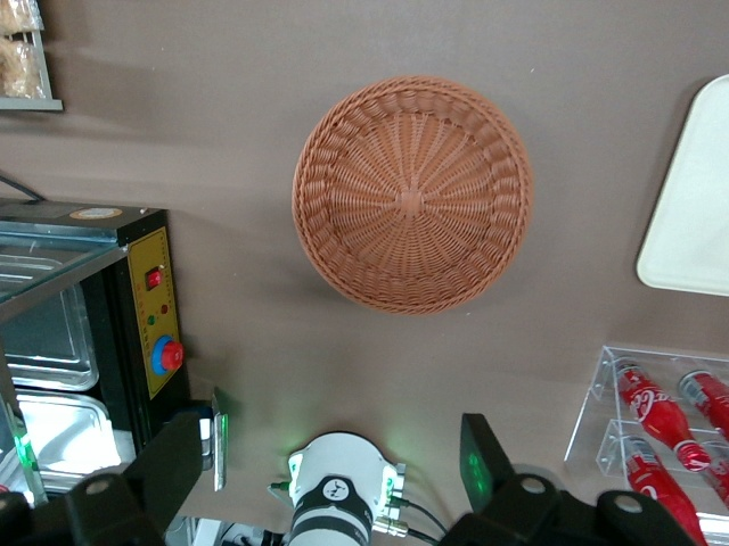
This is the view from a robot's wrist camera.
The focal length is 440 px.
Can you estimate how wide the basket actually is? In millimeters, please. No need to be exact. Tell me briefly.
289 mm
